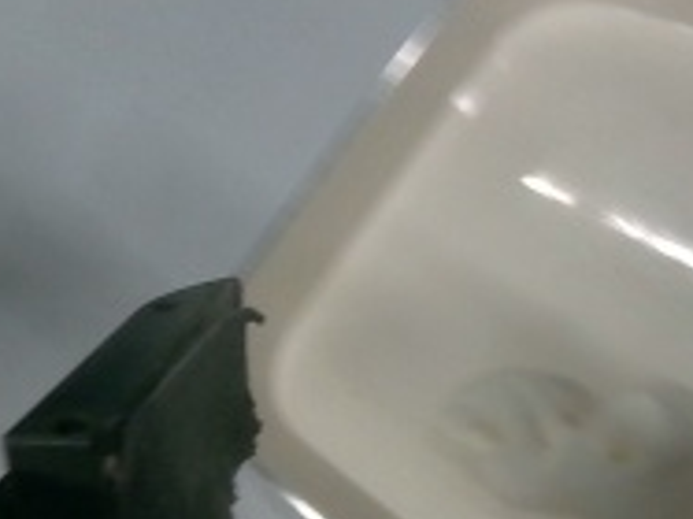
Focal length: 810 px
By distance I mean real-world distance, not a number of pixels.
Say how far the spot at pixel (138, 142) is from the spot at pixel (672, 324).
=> 18.2 cm
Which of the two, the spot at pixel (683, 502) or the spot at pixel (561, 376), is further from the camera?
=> the spot at pixel (561, 376)
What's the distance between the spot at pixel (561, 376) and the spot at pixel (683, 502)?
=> 3.6 cm
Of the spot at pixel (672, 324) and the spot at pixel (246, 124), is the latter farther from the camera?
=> yes
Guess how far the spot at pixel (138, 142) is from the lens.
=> 27.2 cm
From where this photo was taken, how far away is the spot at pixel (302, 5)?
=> 26.7 cm
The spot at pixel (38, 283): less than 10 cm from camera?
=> no
